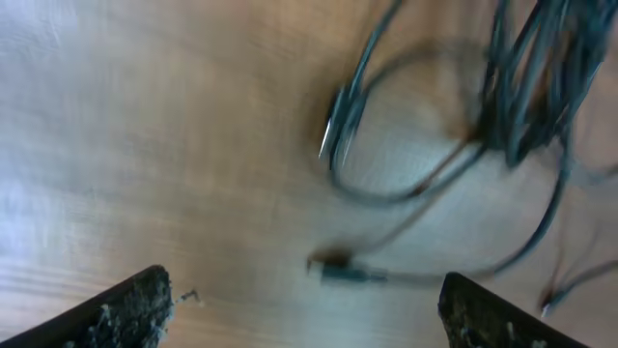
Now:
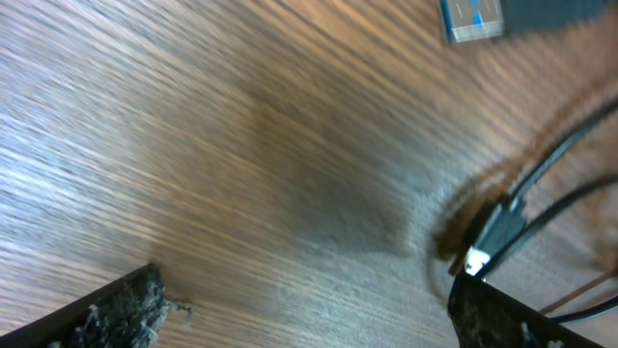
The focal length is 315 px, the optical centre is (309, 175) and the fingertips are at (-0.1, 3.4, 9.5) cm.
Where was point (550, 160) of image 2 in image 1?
[372, 45]
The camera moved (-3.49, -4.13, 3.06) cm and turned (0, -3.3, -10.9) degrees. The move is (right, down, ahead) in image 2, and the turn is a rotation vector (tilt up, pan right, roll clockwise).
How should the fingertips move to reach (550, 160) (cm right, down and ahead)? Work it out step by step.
Same point in image 1: (372, 45)
Lens distortion: small
Corrected for the turn = (372, 45) rotated by (0, 3.3, 10.9) degrees = (415, 59)
Parallax in x = 415 − 550 = -135 px
Pixels from centre = 415 − 309 = 106 px
Depth = (focal length × move right − pixels from centre × move ahead) ÷ parallax = (315 × (-3.49) − 106 × 3.06) ÷ (-135) = (-1099.35 − 324.36) ÷ (-135) = -1423.71 ÷ (-135) = 10.5 cm
Right of the camera ≈ 8.2 cm
Down from the camera ≈ -0.5 cm
From the fingertips = (right, down, depth) − fingertips = (8.2, -0.5, 10.5) − (-0.1, 3.4, 9.5) = (8.3, -3.9, 1.0) cm
Would the fingertips close on that exact spot? no
